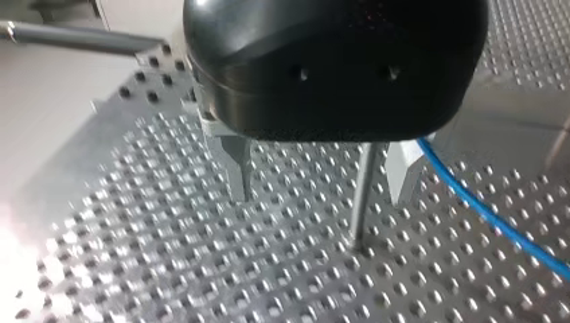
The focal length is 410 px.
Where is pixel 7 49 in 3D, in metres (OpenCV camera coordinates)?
(-1.308, -0.579, 1.889)

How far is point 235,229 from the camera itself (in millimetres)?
280

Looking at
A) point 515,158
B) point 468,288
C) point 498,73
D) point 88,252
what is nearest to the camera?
point 468,288

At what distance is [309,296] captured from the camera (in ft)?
0.80

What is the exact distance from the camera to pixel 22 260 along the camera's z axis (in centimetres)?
26.4

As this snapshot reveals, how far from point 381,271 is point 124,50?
454 mm

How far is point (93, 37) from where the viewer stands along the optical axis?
54.5 cm

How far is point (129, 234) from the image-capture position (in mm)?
278

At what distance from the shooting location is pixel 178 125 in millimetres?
362

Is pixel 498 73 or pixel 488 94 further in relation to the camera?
pixel 498 73

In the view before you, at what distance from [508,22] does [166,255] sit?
483 millimetres

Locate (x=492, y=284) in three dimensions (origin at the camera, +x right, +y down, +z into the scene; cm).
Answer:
(12.3, 6.7, 24.9)

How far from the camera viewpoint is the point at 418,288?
247mm

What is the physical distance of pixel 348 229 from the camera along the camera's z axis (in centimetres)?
28.0

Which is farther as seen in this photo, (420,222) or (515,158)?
(515,158)

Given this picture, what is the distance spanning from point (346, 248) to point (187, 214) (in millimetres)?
113

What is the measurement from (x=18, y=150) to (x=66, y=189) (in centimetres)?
134.6

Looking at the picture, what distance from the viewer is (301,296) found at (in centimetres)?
24.5

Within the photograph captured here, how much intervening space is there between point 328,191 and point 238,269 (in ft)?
0.30

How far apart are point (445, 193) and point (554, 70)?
234 millimetres

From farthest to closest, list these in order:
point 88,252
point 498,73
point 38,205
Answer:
1. point 498,73
2. point 38,205
3. point 88,252

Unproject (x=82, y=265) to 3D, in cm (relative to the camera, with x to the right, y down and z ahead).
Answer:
(-13.2, 5.8, 26.1)

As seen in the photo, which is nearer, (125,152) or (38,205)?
(38,205)
